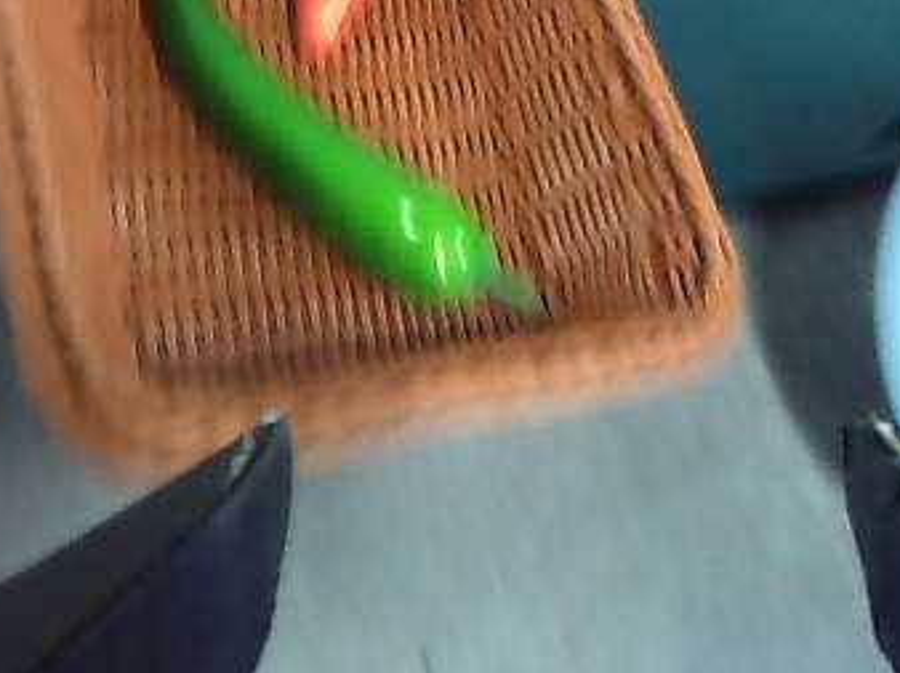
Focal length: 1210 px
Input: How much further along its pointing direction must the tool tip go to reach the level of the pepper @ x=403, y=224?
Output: 20.6cm
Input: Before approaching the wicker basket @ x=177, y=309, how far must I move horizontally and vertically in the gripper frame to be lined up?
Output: 11.1cm to the left, 7.2cm down
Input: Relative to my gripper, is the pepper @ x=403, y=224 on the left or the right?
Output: Left
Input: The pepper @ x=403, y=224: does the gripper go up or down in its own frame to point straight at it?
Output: Down
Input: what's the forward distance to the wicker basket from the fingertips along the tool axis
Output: 19.2cm
